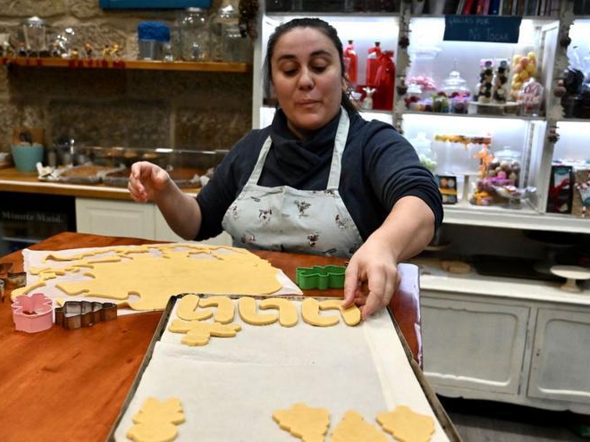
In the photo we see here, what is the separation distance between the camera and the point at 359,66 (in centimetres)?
259

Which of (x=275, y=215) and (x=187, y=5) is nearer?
(x=275, y=215)

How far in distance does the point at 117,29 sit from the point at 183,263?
85.5 inches

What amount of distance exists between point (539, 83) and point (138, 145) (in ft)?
6.81

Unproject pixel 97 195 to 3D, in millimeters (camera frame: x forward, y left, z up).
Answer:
(2571, 926, 118)

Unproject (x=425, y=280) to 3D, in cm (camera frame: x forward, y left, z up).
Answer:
(236, -55, -25)

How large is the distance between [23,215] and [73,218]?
10.2 inches

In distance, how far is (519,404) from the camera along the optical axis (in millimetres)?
2393

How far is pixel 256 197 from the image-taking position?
159 centimetres

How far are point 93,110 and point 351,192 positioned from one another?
215 cm

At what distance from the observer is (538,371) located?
232 centimetres

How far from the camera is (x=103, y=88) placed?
3095mm

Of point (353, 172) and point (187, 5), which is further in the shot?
point (187, 5)

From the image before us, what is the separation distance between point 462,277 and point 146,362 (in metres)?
1.88

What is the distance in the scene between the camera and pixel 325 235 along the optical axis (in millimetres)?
1471

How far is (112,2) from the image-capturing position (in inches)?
116

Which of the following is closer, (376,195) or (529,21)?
(376,195)

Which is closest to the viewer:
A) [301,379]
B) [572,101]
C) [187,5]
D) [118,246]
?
[301,379]

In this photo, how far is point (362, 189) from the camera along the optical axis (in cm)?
152

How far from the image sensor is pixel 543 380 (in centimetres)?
232

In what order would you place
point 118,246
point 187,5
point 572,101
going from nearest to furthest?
point 118,246 → point 572,101 → point 187,5

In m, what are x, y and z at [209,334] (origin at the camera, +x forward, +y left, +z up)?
(0.89, 0.14, -0.18)

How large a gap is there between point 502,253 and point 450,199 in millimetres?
507
